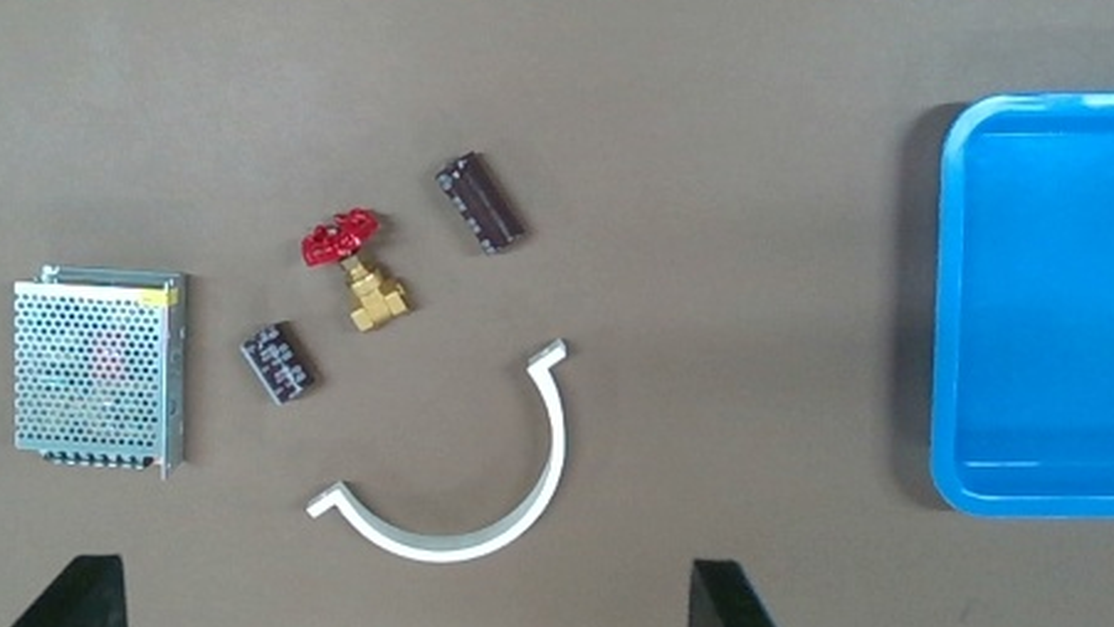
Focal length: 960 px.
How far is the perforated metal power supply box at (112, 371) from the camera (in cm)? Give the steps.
Physical size ≈ 10.5 cm
Endpoints: (16, 371), (181, 371)
Size in the image = 181 − 16 = 165 px
Depth = focal length × physical size ÷ size in the image = 960 × 10.5 ÷ 165 = 61.1 cm
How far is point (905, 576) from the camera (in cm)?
63.5
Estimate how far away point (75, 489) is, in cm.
65.5
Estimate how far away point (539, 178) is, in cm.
61.8
